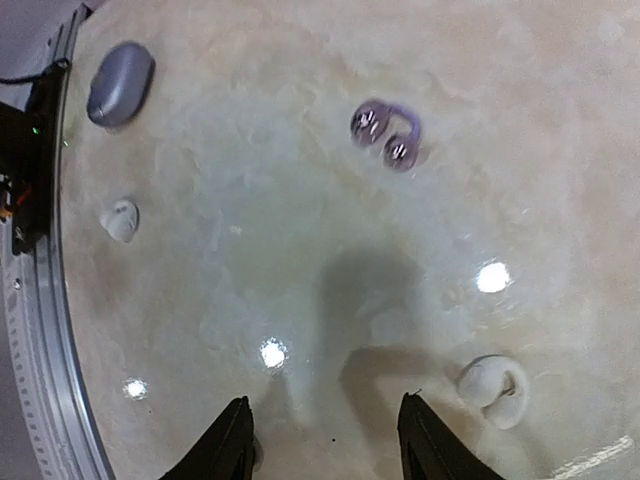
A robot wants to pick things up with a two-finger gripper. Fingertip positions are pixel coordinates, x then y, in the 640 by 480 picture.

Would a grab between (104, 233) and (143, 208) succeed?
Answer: Yes

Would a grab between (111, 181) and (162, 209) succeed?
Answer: No

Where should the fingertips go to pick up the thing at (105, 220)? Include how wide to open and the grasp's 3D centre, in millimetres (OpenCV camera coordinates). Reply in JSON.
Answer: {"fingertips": [[110, 201], [138, 241]], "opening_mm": 41, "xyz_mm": [-114, -10, 175]}

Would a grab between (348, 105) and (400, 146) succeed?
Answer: Yes

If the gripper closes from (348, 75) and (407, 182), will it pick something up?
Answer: No

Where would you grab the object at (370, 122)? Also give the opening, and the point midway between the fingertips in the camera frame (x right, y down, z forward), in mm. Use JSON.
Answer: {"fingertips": [[348, 104], [404, 141]], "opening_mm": 30, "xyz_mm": [22, -48, 134]}

